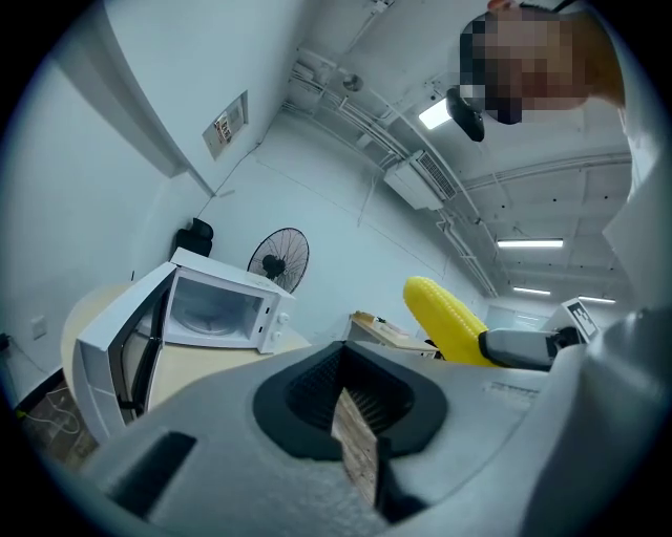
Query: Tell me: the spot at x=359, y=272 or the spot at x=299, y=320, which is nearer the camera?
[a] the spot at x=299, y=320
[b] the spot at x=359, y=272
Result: a
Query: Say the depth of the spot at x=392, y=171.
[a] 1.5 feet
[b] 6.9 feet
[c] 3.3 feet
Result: b
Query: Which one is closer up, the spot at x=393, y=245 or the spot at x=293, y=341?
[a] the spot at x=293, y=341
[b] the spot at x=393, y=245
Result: a
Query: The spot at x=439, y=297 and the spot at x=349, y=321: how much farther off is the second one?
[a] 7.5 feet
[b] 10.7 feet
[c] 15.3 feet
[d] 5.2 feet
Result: a
